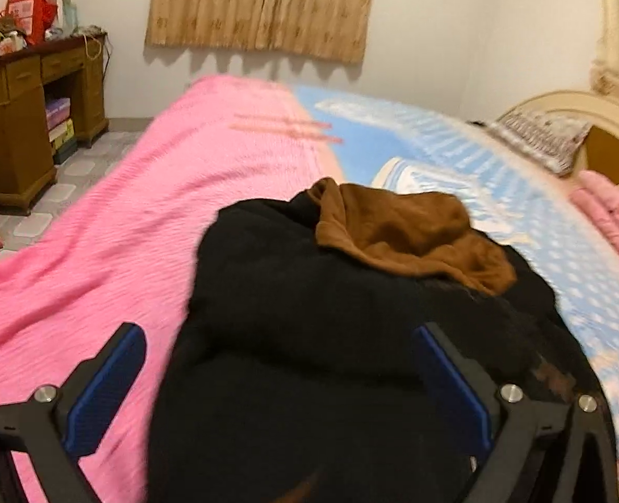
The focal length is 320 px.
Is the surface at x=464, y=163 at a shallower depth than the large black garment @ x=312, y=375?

No

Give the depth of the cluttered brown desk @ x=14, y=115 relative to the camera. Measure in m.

It's roughly 0.792 m from the lens.

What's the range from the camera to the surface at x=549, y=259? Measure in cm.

53.6 cm.

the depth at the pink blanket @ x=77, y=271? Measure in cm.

The pink blanket @ x=77, y=271 sits about 24.7 cm away.

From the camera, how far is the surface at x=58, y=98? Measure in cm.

Looks like 126.4 cm.

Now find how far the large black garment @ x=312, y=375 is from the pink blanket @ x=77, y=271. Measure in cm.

It's about 23.4 cm.

